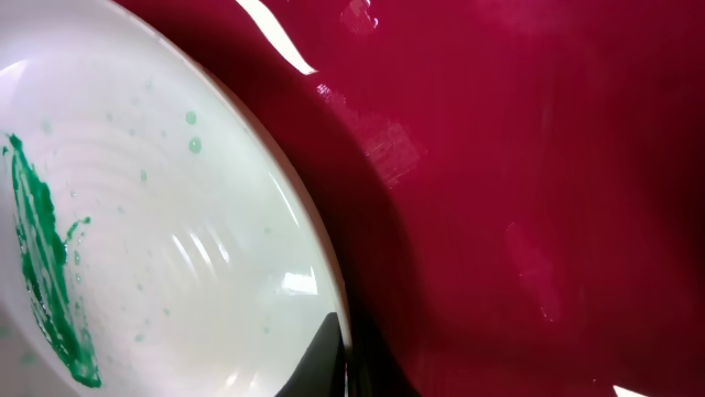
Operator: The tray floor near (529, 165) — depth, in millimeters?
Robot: 76 millimeters
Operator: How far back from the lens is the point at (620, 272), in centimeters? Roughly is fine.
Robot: 8 centimeters
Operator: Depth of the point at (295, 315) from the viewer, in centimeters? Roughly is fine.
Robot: 10 centimeters
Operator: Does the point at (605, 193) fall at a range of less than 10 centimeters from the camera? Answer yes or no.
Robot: yes
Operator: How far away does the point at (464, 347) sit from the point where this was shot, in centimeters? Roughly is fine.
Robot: 9 centimeters
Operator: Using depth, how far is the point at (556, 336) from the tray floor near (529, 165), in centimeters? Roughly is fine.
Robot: 4 centimeters
